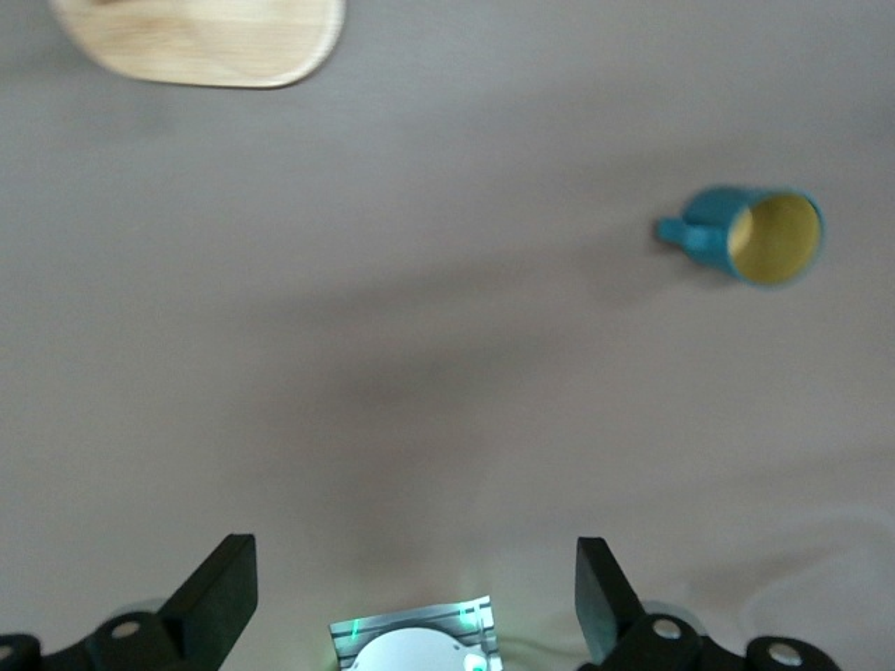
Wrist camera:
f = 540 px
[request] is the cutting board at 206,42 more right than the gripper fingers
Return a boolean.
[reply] false
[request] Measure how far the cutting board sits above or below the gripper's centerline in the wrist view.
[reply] Moving 28 cm up aligns it.
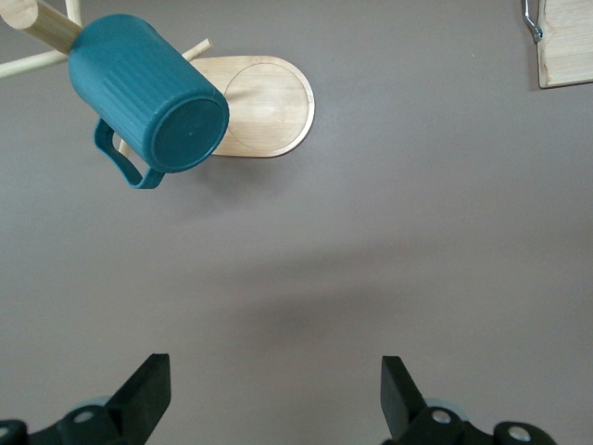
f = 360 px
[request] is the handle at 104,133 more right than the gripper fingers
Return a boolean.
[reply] false
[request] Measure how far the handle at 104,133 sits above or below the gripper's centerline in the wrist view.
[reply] Moving 13 cm up aligns it.
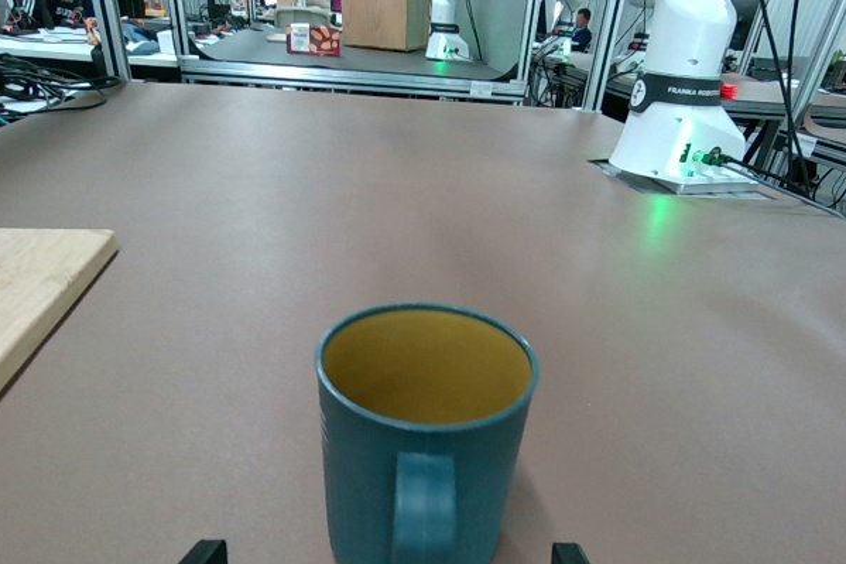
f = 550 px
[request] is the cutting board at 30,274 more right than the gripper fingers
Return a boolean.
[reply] false
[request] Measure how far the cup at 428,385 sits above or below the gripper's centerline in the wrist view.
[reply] Moving 4 cm up aligns it.
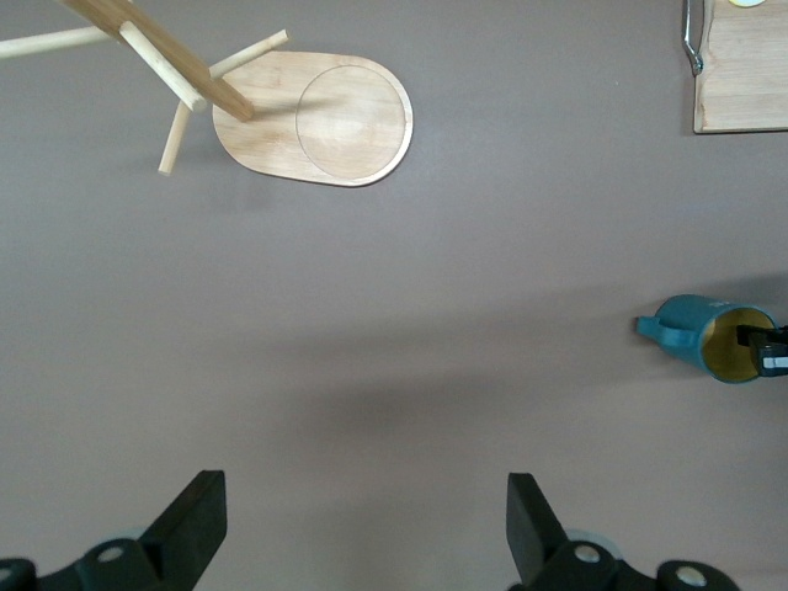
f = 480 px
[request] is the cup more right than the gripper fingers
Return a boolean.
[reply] true
